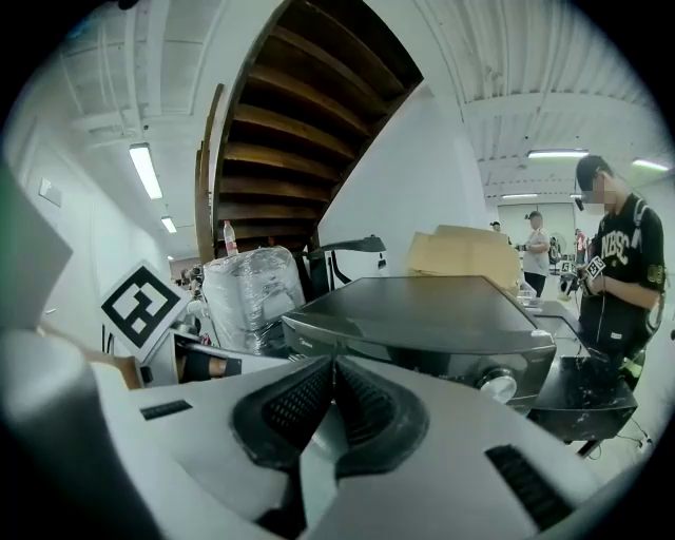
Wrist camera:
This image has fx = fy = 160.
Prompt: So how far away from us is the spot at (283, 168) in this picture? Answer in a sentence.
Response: The spot at (283, 168) appears at a camera distance of 43.9 inches.

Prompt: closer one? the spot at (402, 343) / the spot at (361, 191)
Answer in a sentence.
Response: Looking at the spot at (402, 343) and the spot at (361, 191), the camera sits closer to the spot at (402, 343).

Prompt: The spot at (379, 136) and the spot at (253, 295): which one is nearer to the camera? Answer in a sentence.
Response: Comparing the spot at (379, 136) and the spot at (253, 295), the smaller distance from the camera belongs to the spot at (253, 295).

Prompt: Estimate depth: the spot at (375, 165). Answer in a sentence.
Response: The distance between the lens and the spot at (375, 165) is 51.7 inches.

